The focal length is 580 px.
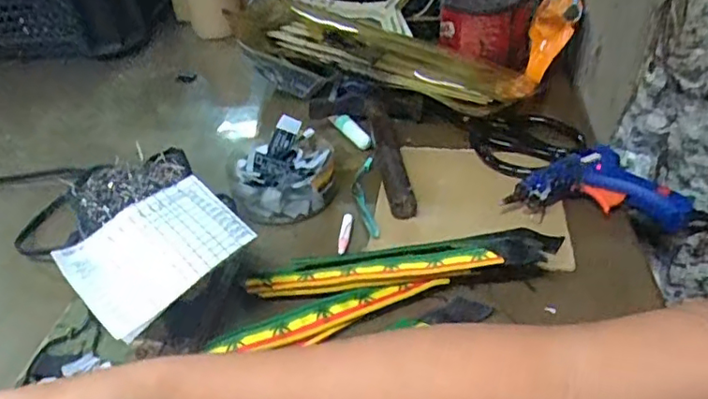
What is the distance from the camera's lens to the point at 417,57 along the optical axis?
0.628m

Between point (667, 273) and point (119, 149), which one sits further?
point (119, 149)

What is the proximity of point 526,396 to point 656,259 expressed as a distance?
0.332m

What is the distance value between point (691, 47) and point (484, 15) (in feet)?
0.921

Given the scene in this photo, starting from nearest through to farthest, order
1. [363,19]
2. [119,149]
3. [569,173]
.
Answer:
[569,173]
[119,149]
[363,19]

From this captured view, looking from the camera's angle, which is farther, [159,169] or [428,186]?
[428,186]

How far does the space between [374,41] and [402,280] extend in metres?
0.319

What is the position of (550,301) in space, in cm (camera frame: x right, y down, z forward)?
(14.0, 7.2, 41.7)

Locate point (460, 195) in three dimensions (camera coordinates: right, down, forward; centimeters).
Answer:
(9.7, -0.4, 53.5)

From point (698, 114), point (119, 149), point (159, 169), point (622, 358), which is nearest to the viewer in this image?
point (622, 358)

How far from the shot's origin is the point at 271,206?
511 millimetres

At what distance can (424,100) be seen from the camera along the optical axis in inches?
23.52

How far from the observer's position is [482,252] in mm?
424

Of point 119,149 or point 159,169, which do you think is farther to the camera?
point 119,149

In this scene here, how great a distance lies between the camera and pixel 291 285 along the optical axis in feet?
1.430

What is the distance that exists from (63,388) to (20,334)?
163 mm

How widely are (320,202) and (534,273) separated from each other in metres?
0.188

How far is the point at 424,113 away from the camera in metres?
0.621

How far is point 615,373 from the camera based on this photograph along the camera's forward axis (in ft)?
0.866

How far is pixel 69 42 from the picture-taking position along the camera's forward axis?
86.6cm

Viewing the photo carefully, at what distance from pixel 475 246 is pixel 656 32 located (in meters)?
0.199

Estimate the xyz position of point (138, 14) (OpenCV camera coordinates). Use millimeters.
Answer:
(-331, -284, 897)

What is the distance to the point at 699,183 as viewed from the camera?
0.469 metres
